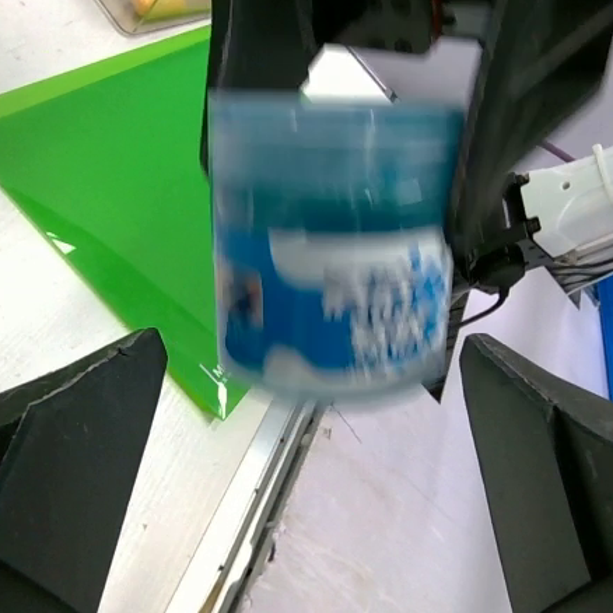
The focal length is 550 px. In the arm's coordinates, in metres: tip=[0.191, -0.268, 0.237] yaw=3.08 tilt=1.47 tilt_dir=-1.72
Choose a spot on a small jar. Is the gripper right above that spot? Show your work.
Small jar: at (333, 270)
Going straight down, the gripper lands at: (309, 344)
Error right in the image ≈ -0.019 m (as if seen from straight overhead; perspective puts the point's pixel right of the landing spot)
Error up in the image ≈ 0.001 m
Image right, in the arm's axes = (cos(yaw), sin(yaw)) = (cos(3.08), sin(3.08)) = (-0.998, 0.062)
Image up, in the arm's axes = (-sin(yaw), cos(yaw)) = (-0.062, -0.998)
Move = error right × image right + error up × image up = -0.019 × (-0.998, 0.062) + 0.001 × (-0.062, -0.998) = (0.019, -0.002) m
Target = tip + move = (0.191, -0.268) + (0.019, -0.002) = (0.210, -0.270) m
Distance to move = √(0.019² + (-0.002)²) = 0.019 m
Lined up (within 0.02 m)? 0.019 < 0.02, so yes
